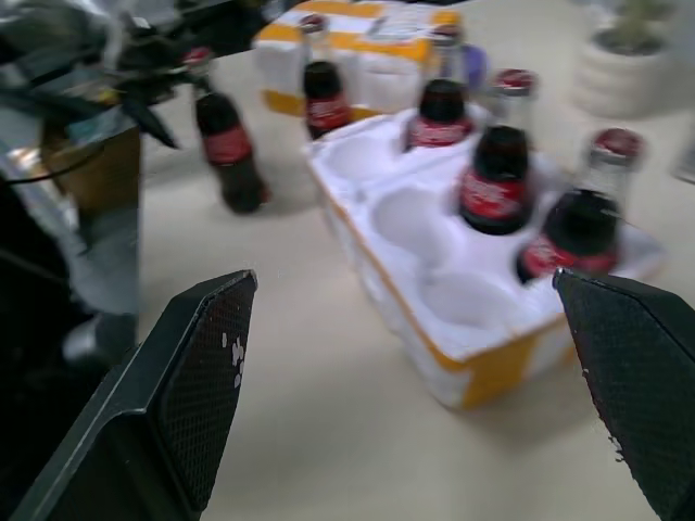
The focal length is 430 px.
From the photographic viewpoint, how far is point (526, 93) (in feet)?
0.917

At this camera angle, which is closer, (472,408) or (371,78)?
(472,408)

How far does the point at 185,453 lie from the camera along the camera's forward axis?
0.063 meters

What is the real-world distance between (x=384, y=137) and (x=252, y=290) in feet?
1.122

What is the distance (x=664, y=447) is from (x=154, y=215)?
0.548 m

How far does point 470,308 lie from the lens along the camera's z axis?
0.938 feet

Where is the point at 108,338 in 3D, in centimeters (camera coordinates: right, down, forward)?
(-28.5, 9.6, 52.0)

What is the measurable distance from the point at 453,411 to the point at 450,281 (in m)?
0.103

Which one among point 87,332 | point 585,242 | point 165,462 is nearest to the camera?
point 165,462

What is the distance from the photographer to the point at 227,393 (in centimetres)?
7.9

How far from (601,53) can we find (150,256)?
594 millimetres

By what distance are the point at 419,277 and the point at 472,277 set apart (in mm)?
46

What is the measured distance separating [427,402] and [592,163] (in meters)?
0.205

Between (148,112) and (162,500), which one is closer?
(162,500)

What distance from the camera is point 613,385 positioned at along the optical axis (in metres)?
0.079

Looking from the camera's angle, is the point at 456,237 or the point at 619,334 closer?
the point at 619,334

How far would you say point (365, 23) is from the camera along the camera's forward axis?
1.914ft

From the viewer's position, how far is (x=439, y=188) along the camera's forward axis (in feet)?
1.186

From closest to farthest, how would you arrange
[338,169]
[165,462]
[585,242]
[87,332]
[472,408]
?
1. [165,462]
2. [585,242]
3. [472,408]
4. [338,169]
5. [87,332]

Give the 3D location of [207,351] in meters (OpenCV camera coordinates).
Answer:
(-0.022, 0.015, 0.071)

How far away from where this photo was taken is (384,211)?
35.1 centimetres

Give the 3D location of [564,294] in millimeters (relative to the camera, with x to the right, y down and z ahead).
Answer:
(51, 8, 98)

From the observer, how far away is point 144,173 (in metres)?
0.587
